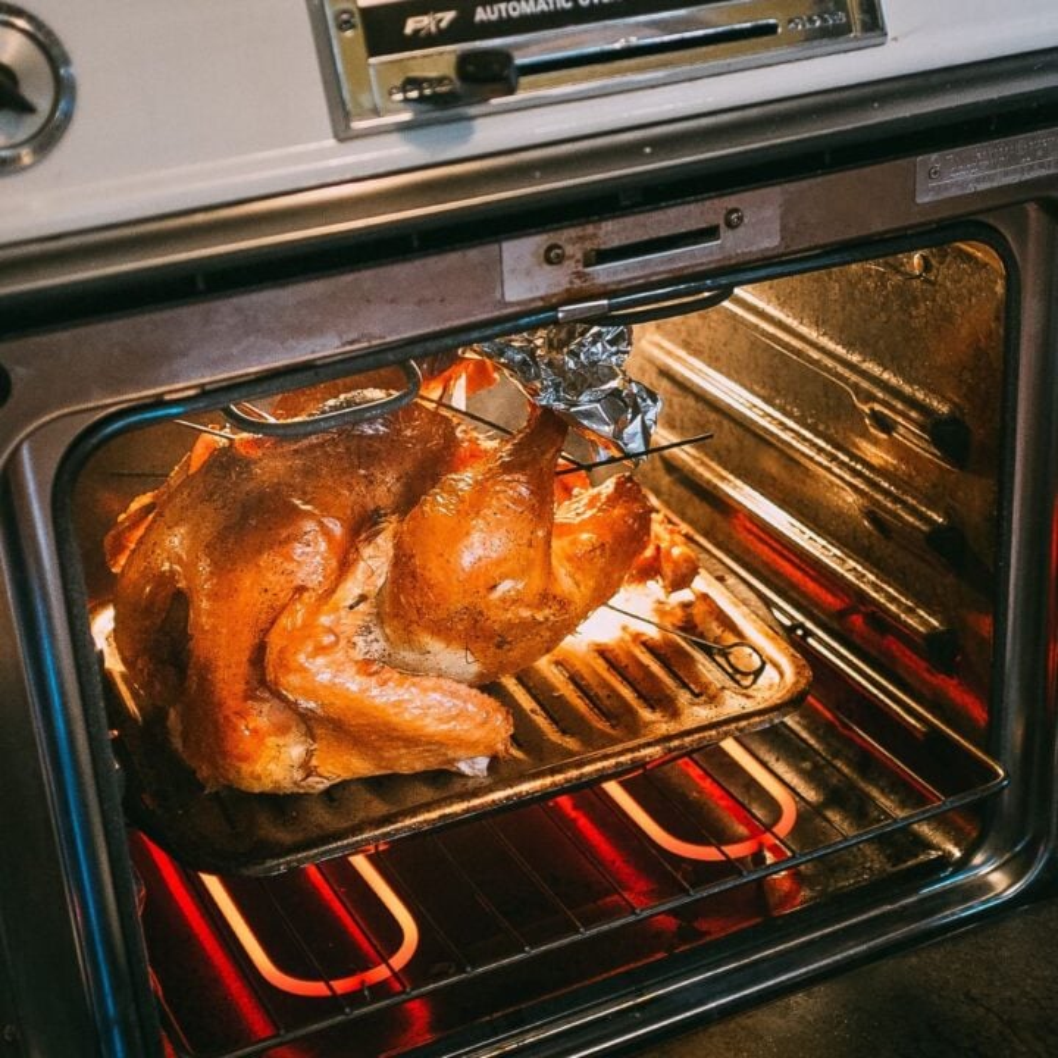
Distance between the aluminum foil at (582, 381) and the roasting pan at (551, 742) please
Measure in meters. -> 0.226 m
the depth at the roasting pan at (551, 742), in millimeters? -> 1425 mm
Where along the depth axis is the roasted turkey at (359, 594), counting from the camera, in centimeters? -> 135.3 cm
